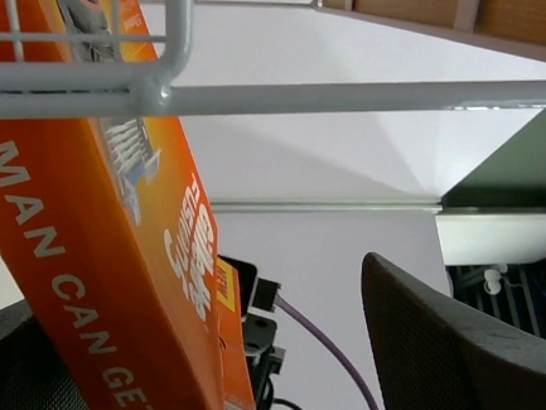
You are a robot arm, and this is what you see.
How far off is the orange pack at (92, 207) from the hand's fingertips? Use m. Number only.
0.077

